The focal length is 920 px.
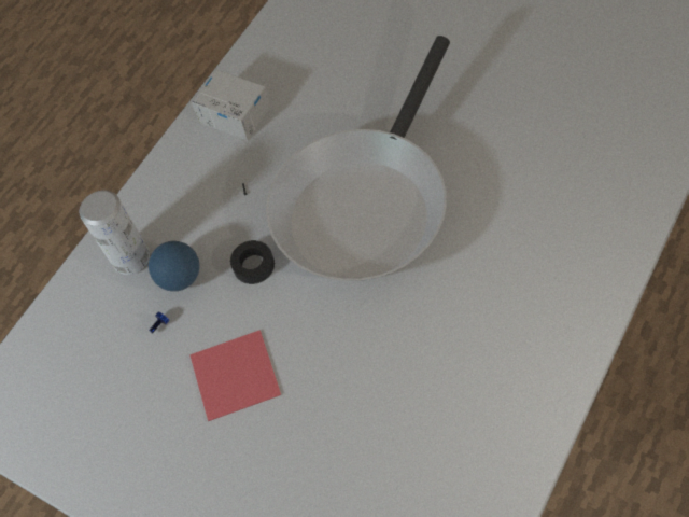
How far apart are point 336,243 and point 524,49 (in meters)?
0.429

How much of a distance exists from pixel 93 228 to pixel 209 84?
0.317m

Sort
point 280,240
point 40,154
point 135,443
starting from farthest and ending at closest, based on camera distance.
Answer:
point 40,154 → point 280,240 → point 135,443

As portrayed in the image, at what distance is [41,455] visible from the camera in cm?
113.6

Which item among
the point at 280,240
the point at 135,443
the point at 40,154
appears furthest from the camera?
the point at 40,154

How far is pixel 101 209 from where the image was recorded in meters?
1.147

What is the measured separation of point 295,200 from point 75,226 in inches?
49.91

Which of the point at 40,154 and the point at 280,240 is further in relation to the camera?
the point at 40,154

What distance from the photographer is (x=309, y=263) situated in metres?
1.219

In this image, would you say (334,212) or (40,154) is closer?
(334,212)

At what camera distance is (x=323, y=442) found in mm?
1103

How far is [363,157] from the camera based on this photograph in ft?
4.251

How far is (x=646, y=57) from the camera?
1.342 m

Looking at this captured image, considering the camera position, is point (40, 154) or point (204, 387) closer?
point (204, 387)

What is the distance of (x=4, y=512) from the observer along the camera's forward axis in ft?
6.609

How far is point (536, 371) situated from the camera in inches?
44.03

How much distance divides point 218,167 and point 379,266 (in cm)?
29.4

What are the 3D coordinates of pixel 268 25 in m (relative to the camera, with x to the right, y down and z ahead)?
(-0.120, -0.370, 1.460)

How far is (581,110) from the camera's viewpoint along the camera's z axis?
4.288 ft

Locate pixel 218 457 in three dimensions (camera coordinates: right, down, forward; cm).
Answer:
(-15.2, 23.9, 110.9)

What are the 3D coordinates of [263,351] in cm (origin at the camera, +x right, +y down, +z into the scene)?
(-10.3, 11.8, 116.9)

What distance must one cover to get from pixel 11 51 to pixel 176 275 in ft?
6.039

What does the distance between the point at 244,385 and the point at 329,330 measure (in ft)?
0.420
